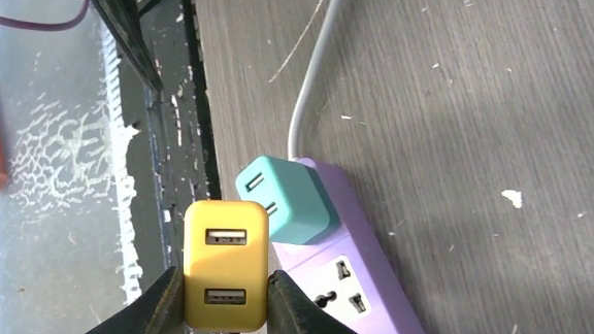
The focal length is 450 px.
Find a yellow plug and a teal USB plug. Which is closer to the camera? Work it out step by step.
Yellow plug: pixel (225, 224), depth ≈ 13.4 cm
Teal USB plug: pixel (276, 182), depth ≈ 21.5 cm
Depths: 13.4 < 21.5
Answer: yellow plug
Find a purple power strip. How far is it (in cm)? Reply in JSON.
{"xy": [337, 268], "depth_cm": 24.1}
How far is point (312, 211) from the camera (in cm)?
22.2
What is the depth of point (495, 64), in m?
0.22
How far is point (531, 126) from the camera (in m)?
0.21
